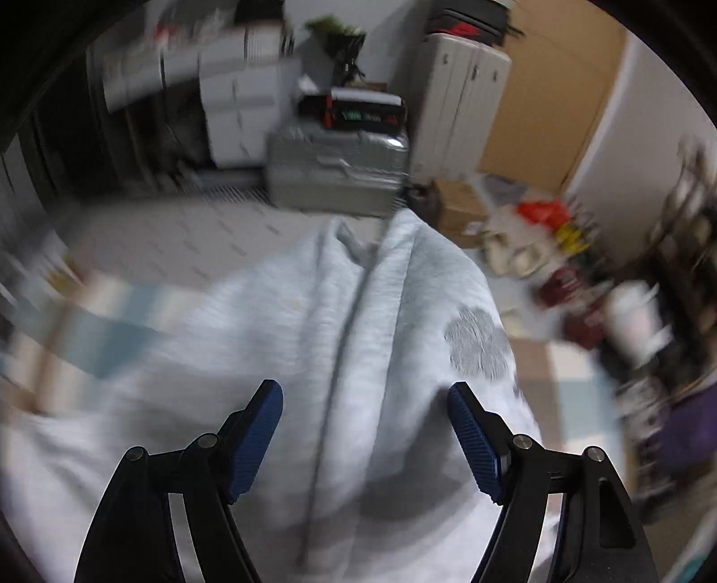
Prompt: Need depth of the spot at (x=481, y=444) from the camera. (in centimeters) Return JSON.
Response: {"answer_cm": 7.8}

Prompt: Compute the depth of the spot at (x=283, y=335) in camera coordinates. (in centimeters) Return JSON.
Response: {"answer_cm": 15.8}

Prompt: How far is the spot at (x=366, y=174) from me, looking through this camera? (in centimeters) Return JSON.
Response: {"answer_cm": 73.4}

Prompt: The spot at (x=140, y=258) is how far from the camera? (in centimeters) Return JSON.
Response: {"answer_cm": 71.2}

